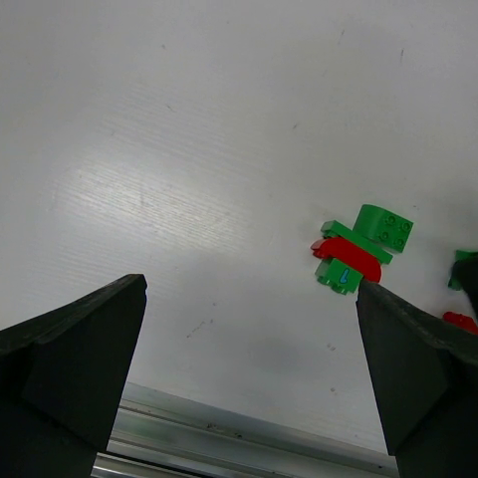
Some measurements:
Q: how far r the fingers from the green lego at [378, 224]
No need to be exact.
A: 240 mm
